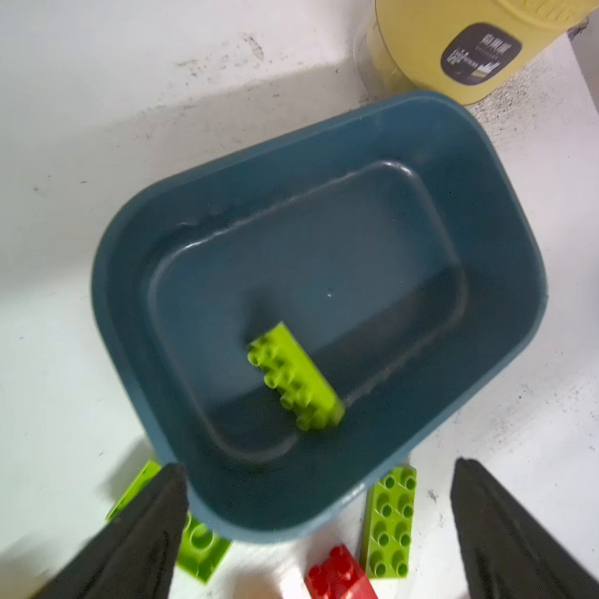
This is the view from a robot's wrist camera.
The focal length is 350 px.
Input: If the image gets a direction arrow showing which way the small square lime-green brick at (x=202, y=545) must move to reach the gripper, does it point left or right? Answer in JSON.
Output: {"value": "right"}
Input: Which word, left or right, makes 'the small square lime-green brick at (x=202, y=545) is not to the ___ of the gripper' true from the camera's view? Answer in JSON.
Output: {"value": "right"}
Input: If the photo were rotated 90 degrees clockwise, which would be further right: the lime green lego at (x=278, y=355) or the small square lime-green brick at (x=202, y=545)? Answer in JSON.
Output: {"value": "the lime green lego"}
